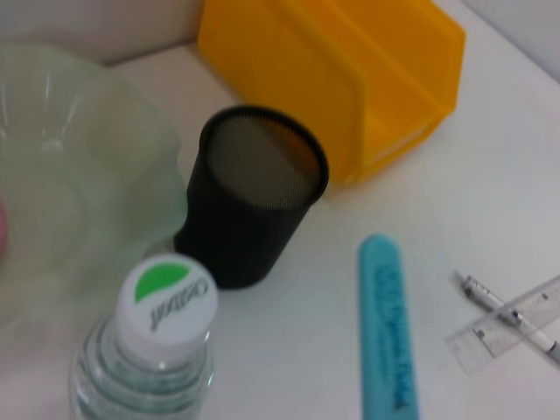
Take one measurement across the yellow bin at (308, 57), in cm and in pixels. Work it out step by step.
Real size ≈ 19.7 cm
Edge pixels: (237, 91), (457, 91)
Apparent size = 457 - 237 = 220 px
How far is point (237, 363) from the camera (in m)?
0.355
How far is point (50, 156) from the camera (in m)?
0.395
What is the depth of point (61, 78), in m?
0.387
